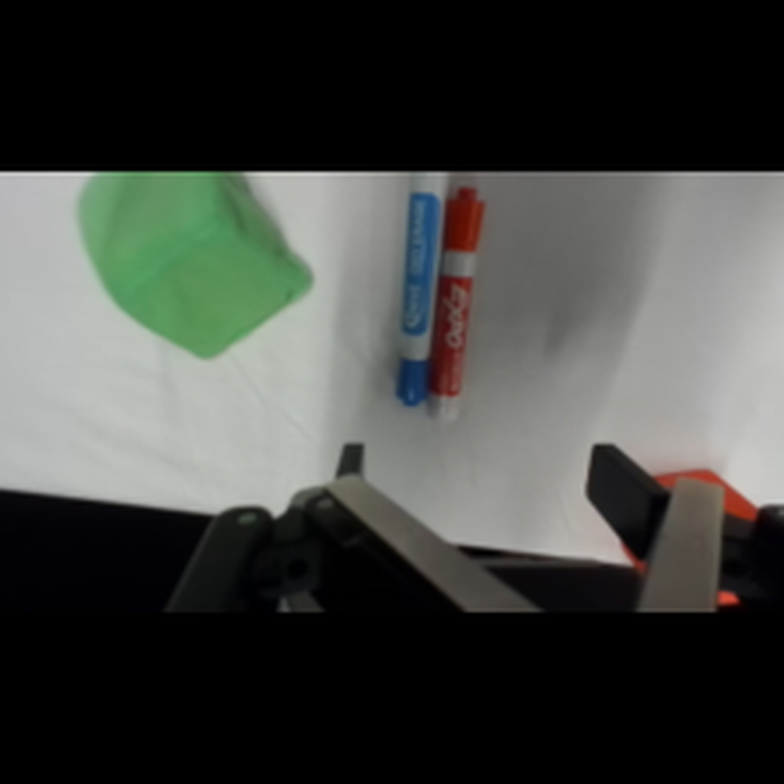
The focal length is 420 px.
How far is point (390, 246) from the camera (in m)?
0.22
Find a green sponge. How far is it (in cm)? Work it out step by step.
Pixel: (190, 257)
Edge pixels: (112, 296), (251, 201)
Apparent size = sqrt((251 - 112)**2 + (296 - 201)**2) = 168 px
Real size ~ 7.5 cm
Distance from the camera = focal length * real size / apparent size = 420 * 7.5 / 168 = 18.8 cm
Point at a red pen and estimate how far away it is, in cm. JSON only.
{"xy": [463, 215], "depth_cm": 19.7}
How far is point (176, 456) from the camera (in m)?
0.27
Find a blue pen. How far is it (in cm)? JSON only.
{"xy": [428, 190], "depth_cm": 19.9}
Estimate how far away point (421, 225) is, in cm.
20.1
